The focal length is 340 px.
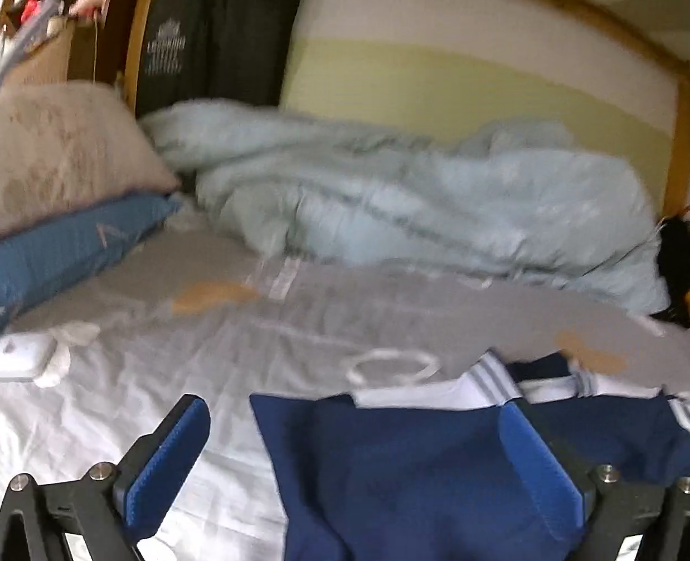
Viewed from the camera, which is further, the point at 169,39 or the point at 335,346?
the point at 169,39

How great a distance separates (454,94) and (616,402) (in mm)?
878

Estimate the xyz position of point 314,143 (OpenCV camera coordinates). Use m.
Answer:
(-0.066, -0.290, 0.685)

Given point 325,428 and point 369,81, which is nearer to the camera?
point 325,428

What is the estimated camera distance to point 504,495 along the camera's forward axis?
0.181 meters

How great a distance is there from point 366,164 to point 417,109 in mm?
376

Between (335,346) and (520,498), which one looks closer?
(520,498)

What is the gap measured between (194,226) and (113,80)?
2.186 feet

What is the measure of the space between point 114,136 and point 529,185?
88.8 centimetres

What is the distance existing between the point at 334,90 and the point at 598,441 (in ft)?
3.235

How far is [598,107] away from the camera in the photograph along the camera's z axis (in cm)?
78.3

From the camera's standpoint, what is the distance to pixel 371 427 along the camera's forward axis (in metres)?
0.250

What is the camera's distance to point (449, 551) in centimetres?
15.1

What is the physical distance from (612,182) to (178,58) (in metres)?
1.189

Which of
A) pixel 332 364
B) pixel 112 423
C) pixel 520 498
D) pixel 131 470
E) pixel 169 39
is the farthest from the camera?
pixel 169 39

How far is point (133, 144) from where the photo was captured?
60.3 centimetres

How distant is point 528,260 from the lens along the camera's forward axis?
60.3 cm

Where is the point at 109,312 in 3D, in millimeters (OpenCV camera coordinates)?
(-330, 40, 396)

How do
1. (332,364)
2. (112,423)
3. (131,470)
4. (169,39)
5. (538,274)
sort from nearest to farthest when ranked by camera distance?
1. (131,470)
2. (112,423)
3. (332,364)
4. (538,274)
5. (169,39)

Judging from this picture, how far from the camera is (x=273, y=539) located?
17.6 cm

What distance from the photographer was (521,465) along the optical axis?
83 mm

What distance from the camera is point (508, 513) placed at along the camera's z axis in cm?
16.8

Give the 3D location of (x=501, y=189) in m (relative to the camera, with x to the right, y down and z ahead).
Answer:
(0.331, -0.198, 0.659)
